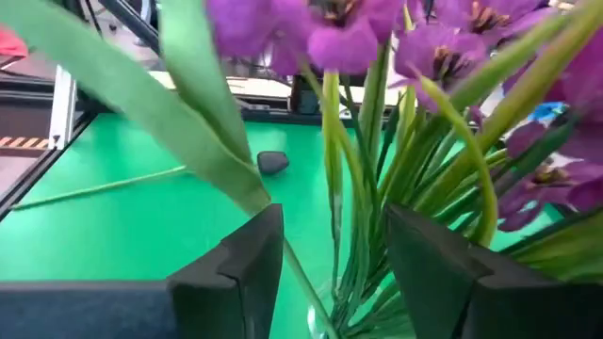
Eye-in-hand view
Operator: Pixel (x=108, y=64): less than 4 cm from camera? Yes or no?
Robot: No.
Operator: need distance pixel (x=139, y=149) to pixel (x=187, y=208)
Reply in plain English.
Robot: The segment joining pixel (x=139, y=149) and pixel (x=187, y=208) has a length of 14.6 cm.
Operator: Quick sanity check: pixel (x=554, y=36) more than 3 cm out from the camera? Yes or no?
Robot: Yes.
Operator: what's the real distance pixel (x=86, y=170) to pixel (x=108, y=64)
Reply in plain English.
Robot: Pixel (x=108, y=64) lies at a distance from pixel (x=86, y=170) of about 40.2 cm.
